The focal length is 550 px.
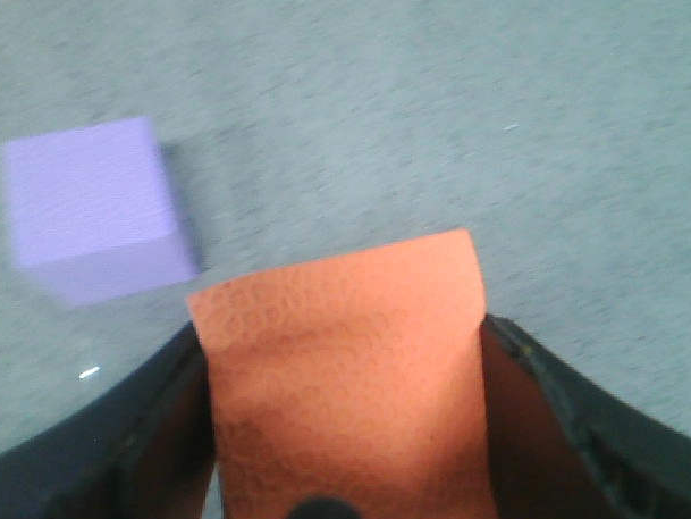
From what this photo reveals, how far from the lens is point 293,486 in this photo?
0.10 metres

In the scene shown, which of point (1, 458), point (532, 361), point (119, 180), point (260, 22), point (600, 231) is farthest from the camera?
point (260, 22)

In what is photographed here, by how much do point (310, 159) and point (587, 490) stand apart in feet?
0.84

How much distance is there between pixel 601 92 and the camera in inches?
13.49

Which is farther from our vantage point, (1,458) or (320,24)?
(320,24)

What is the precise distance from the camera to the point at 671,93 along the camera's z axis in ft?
1.14

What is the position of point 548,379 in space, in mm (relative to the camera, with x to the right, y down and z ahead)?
(32, 19, 90)

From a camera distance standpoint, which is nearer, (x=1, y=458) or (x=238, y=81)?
(x=1, y=458)

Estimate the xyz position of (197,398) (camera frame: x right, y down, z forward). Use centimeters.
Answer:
(-2.6, 2.4, 9.8)

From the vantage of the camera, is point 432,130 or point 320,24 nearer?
point 432,130

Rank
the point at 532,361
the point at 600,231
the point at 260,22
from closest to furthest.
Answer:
the point at 532,361 → the point at 600,231 → the point at 260,22

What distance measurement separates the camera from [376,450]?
10.6cm

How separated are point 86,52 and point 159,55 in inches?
1.62

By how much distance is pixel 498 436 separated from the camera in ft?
0.34

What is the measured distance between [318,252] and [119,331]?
0.338 feet

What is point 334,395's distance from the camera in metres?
0.11

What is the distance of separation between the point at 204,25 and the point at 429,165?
6.44 inches

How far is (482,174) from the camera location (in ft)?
1.04

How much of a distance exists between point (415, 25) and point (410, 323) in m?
0.29

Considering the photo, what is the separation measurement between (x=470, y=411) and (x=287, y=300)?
0.137 ft

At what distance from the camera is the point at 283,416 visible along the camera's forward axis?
0.10m

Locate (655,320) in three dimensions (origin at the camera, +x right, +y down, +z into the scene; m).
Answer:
(0.161, 0.032, 0.292)

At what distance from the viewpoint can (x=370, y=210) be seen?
303 millimetres
